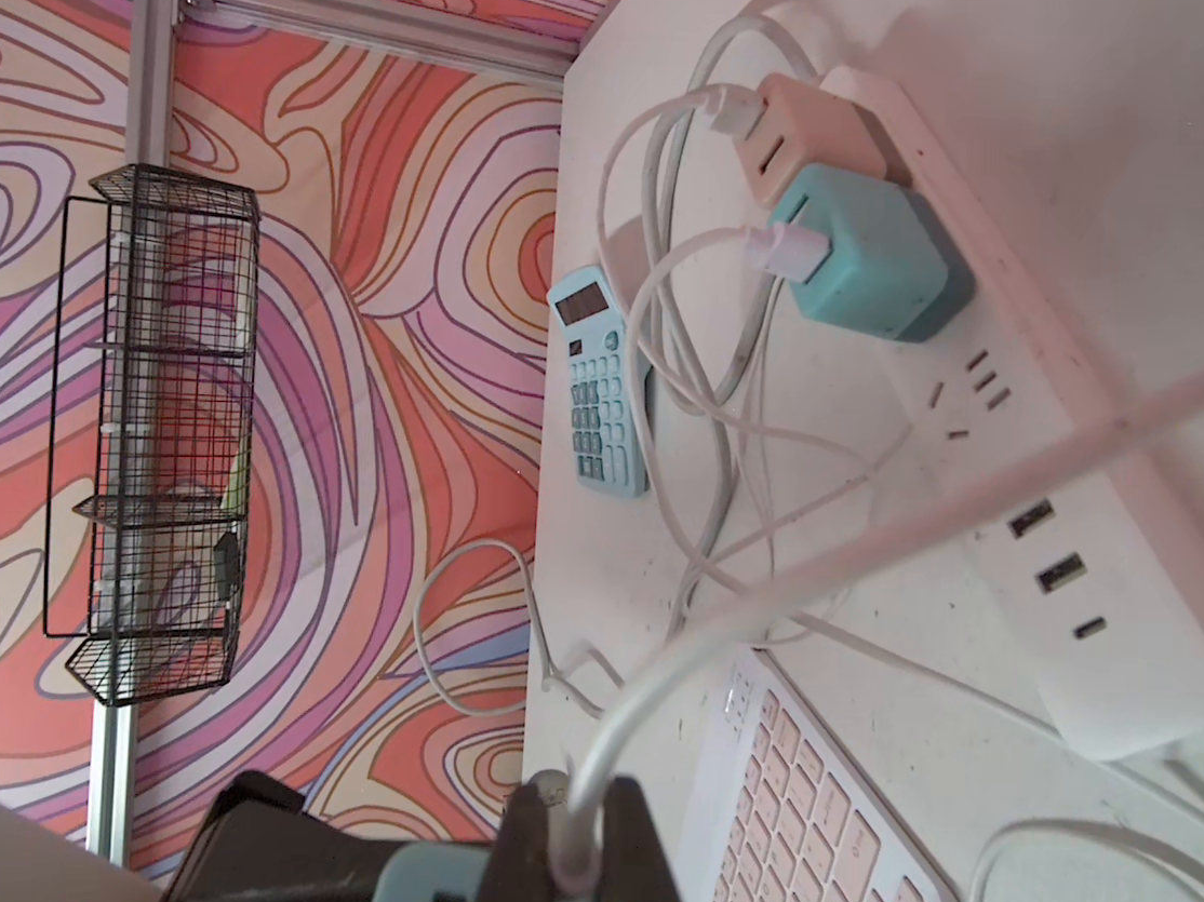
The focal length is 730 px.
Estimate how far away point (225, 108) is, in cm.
66.6
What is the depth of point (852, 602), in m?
0.282
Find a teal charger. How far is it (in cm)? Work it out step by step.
Position in the image: (890, 283)
Endpoints: (853, 329), (891, 183)
Size in pixels = sqrt((891 - 853)^2 + (329 - 183)^2) = 151 px
Actual size: about 4.3 cm
Distance from the camera = focal length * actual size / size in pixels = 730 * 4.3 / 151 = 20.8 cm
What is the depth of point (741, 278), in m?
0.376
